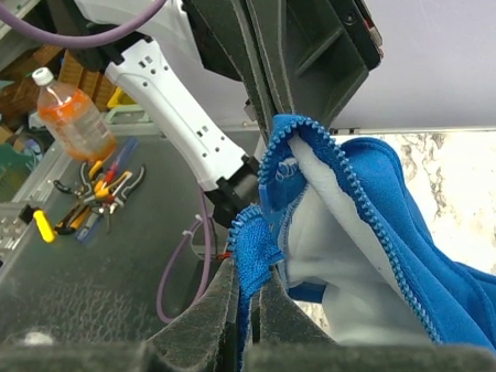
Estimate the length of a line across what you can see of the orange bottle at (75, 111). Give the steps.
Actual span ≈ 10.3 cm
Edges: (49, 132), (91, 99)
Span in the image = sqrt((91 - 49)^2 + (132 - 99)^2) = 53 px
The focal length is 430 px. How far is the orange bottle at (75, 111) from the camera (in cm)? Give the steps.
Depth = focal length * actual span / span in the image = 430 * 10.3 / 53 = 83.6 cm
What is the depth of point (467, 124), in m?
0.763
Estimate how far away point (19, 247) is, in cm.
79.3
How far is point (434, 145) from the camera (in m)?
0.723
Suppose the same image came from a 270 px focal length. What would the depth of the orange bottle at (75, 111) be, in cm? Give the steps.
Depth = focal length * actual span / span in the image = 270 * 10.3 / 53 = 52.5 cm
